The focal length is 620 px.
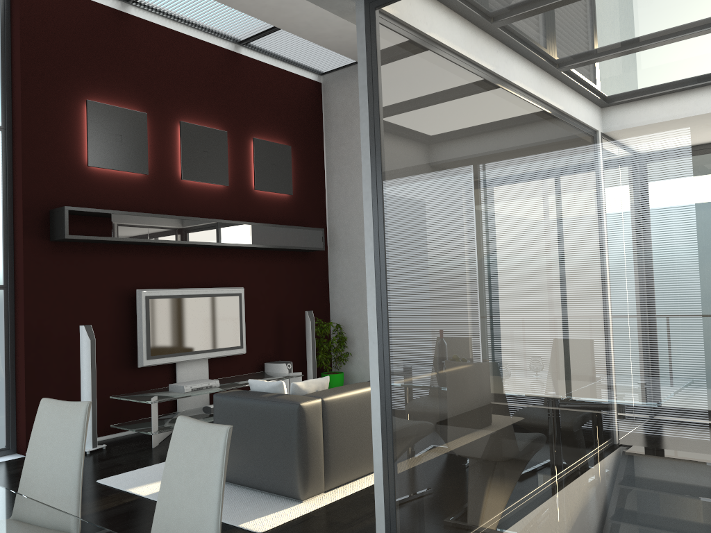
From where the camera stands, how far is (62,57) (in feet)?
20.0

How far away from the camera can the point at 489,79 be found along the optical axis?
2400 mm

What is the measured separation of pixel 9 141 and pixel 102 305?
70.2 inches

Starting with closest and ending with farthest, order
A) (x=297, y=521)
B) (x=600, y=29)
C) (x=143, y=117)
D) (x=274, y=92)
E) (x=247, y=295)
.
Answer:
(x=600, y=29), (x=297, y=521), (x=143, y=117), (x=247, y=295), (x=274, y=92)

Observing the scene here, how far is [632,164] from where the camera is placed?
2066 mm

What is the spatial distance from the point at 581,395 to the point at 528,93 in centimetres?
112

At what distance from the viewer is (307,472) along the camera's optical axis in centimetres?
406

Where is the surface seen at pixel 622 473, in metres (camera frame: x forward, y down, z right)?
(2.07, 0.70, 0.90)

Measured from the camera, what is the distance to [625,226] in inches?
81.8

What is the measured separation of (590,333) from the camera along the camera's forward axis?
2148mm

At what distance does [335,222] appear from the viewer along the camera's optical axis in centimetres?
891

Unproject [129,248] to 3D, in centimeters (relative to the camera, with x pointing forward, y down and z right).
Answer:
(653, -19, -240)

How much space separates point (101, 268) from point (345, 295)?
3.52 m

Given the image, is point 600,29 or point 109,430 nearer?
point 600,29

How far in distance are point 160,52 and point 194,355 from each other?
11.3ft

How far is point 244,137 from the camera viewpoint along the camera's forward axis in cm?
788

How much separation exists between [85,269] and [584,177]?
17.4 ft

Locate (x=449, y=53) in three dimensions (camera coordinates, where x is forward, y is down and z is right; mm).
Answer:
(2514, -869, 384)

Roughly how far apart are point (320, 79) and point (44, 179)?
4479 mm

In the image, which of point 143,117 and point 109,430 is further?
point 143,117

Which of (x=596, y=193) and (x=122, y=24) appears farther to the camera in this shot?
(x=122, y=24)

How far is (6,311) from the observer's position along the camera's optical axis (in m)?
5.75

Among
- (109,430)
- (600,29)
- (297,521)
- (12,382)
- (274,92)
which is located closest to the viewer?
(600,29)
